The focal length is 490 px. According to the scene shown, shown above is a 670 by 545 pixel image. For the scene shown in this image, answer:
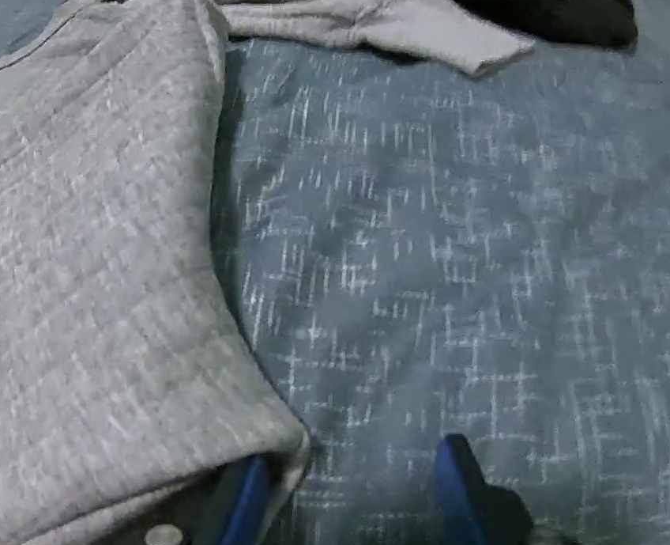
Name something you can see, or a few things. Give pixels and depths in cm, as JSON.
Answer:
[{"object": "blue bed", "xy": [592, 297], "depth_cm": 15.1}]

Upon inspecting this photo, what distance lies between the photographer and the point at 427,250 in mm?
159

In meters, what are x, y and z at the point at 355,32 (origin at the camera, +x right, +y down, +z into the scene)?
(0.010, -0.134, 0.248)

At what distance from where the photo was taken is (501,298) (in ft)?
0.489

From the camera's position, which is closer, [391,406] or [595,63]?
[391,406]

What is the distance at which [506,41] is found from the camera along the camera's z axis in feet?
0.801

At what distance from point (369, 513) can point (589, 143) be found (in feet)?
0.616

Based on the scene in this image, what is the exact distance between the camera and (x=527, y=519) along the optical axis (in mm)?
79

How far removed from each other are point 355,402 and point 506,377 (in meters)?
0.045

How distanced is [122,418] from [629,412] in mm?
142

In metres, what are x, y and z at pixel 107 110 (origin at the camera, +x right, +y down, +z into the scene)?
(-0.095, -0.069, 0.180)

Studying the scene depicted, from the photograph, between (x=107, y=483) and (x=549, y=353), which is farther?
(x=549, y=353)

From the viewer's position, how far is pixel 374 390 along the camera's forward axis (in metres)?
0.131

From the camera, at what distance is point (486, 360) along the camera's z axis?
136mm

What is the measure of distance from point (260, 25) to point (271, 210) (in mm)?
149

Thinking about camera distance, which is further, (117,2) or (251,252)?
(117,2)

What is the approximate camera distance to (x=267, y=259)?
154 mm

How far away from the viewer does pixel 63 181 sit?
0.157m
